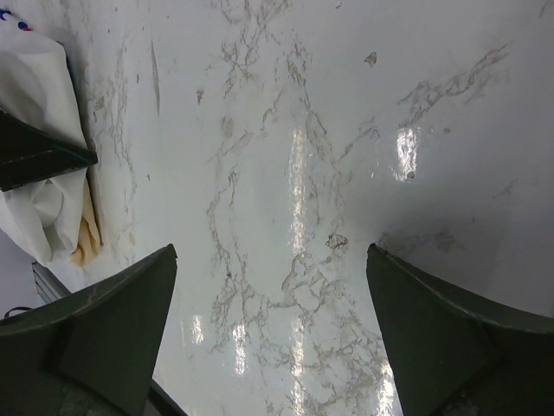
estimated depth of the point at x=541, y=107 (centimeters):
10.2
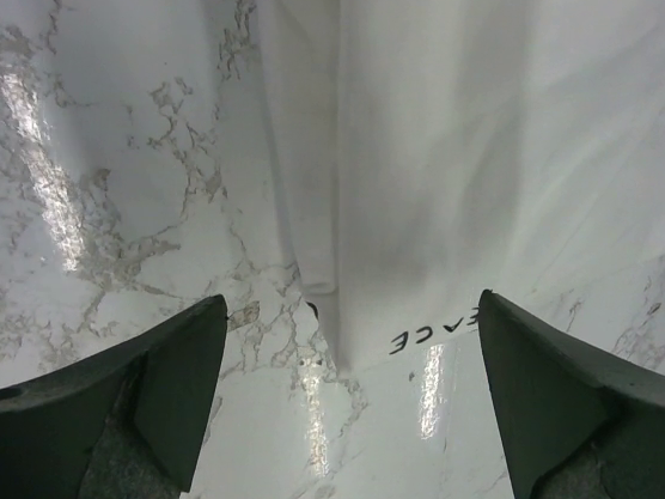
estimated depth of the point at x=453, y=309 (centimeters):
17.2
